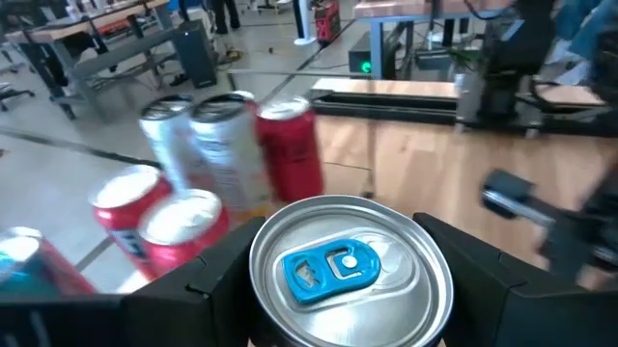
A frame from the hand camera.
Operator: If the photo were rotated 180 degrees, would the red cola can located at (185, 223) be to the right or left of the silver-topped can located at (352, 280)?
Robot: right
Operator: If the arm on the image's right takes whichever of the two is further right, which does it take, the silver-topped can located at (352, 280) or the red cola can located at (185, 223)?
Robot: the silver-topped can
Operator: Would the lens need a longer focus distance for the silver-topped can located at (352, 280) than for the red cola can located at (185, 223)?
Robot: no
